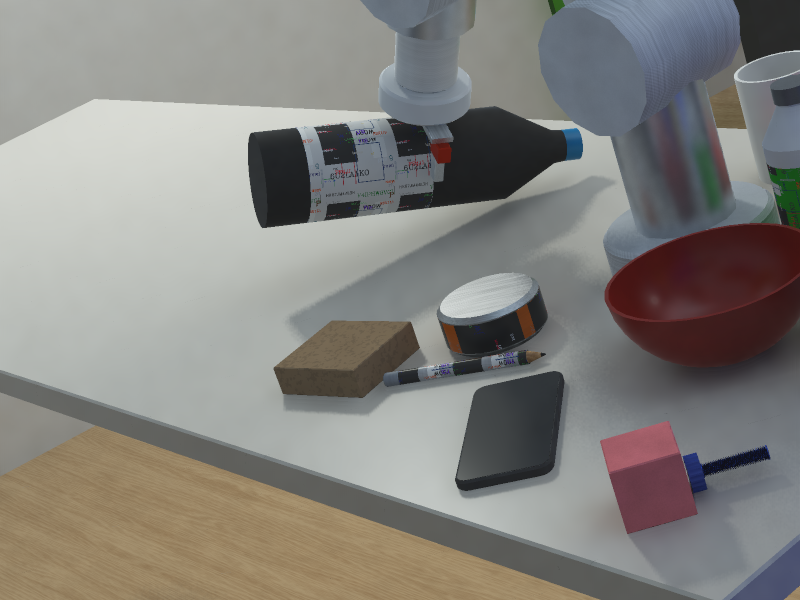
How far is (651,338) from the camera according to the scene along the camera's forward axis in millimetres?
1228

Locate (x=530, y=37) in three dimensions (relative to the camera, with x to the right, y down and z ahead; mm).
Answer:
(311, -625, 4231)

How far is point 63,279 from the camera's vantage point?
6.295ft

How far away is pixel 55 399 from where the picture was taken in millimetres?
1638

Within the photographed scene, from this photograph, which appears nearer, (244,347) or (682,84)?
(682,84)

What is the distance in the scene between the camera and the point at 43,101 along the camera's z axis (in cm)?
364.9

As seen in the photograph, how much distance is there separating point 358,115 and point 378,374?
78.8cm

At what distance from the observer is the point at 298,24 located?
12.840ft

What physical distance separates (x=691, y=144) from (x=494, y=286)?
19.3 centimetres

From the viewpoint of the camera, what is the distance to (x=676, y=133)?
1.369m

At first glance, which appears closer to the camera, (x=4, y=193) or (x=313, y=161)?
(x=313, y=161)

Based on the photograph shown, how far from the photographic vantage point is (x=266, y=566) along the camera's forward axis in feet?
9.934

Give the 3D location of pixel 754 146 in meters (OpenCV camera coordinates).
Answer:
(0.306, -0.133, 1.534)

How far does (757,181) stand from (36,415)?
2.482 m

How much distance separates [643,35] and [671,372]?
0.251m

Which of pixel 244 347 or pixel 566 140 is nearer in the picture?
pixel 244 347

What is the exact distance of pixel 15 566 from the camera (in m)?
3.329

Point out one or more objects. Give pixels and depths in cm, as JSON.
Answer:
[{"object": "bolt", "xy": [721, 465], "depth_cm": 110.5}, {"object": "marker", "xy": [461, 367], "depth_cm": 137.2}]
